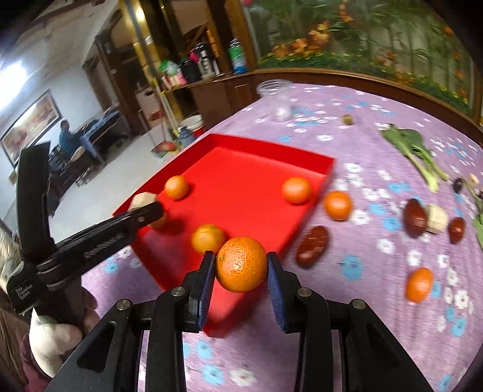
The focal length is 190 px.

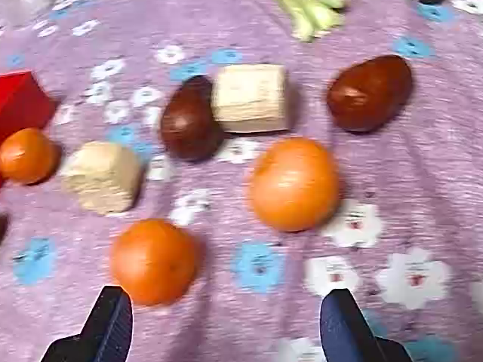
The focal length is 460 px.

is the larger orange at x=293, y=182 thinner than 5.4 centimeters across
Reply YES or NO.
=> YES
